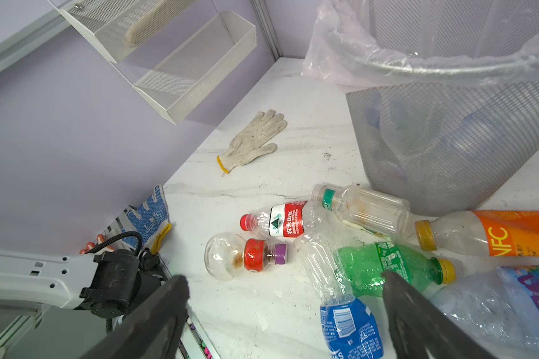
In the frame, is the green bottle seen at 370,271 left or right of the gripper jaws?
(1) left
(2) right
(2)
To get to the green bottle seen at 370,271 in this view, which way must the red-label bottle seen at 285,219 slide, left or right?
(1) right
(2) left
(1)
If you had to move the crumpled bottle seen at 526,307 by hand to line it up with the gripper, which sideways direction in the image would you move it?
(1) left
(2) right
(1)
As pictured, are the gripper fingers to the right or the left of the orange-label bottle seen at 510,234?
(1) right
(2) left
(2)
What vertical direction in the picture is the green bottle seen at 370,271 from the blue-label bottle seen at 350,327, up or down?
(1) down
(2) up
(2)
